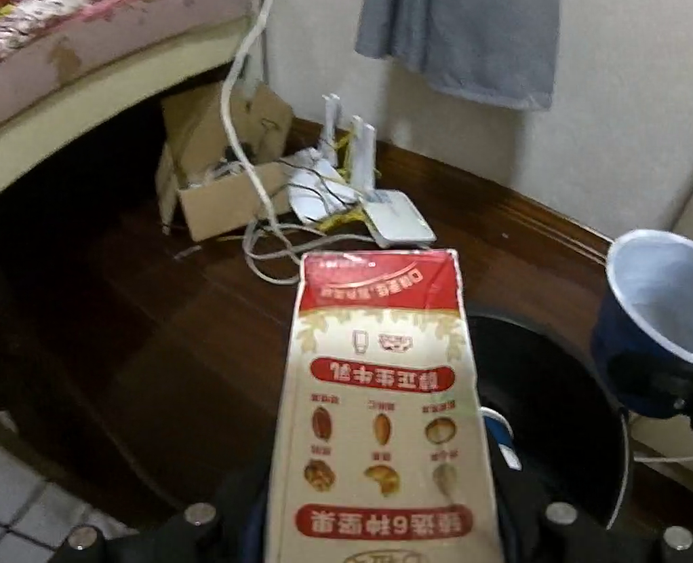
As the crow flies, the dark trash bin at (x=560, y=407) to the floor at (x=173, y=353) is 53 centimeters.
The distance from the camera to the milk carton at (x=384, y=441) is 9 centimeters.
The distance between the lens and pixel (x=210, y=124) is 86 centimeters.
